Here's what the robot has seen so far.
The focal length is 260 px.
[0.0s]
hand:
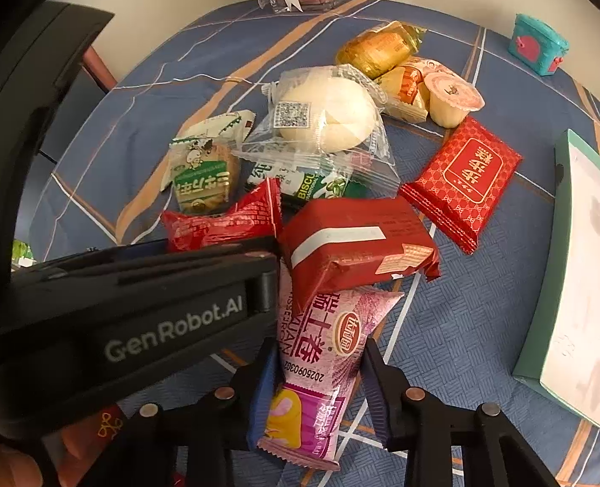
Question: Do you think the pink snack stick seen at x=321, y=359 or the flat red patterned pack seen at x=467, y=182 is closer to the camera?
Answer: the pink snack stick

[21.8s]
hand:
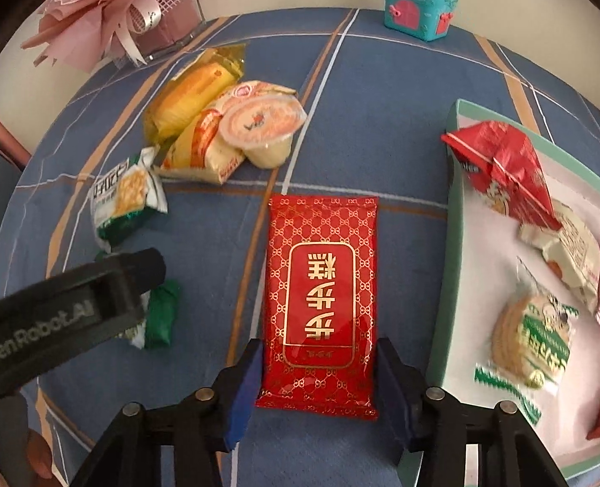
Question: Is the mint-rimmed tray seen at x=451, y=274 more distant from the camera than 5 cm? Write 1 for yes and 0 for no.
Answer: 1

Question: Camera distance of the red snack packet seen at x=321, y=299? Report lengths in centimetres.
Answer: 11.6 cm

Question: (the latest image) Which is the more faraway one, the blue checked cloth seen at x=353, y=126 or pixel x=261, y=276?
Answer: the blue checked cloth seen at x=353, y=126

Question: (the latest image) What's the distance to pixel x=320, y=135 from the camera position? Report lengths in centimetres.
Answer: 16.6 cm

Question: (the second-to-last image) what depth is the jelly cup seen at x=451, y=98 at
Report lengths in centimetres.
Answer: 14.1 cm

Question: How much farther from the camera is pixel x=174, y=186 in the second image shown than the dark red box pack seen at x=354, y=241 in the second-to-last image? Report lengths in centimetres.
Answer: 6.1 cm

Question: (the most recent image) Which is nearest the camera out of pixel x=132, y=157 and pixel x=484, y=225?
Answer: pixel x=484, y=225

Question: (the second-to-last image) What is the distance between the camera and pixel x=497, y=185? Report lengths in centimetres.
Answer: 13.7 cm

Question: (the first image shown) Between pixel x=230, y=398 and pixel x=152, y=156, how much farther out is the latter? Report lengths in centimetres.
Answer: 15.6 cm

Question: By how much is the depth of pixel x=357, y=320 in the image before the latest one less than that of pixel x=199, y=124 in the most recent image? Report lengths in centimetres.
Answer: 3.4 cm

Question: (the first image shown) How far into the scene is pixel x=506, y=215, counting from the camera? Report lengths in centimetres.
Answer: 13.8 cm

